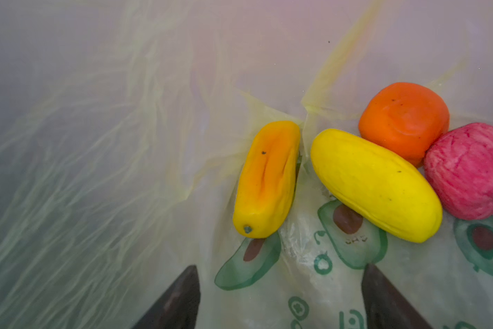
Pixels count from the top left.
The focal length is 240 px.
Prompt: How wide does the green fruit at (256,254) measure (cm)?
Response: Around 3.1 cm

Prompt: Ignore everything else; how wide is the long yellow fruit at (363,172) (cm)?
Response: Around 5.3 cm

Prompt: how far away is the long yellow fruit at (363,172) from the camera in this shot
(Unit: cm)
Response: Around 18.5 cm

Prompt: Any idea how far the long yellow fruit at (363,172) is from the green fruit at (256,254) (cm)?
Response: Around 11.1 cm

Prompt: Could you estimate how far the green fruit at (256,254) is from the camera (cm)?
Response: Around 20.3 cm

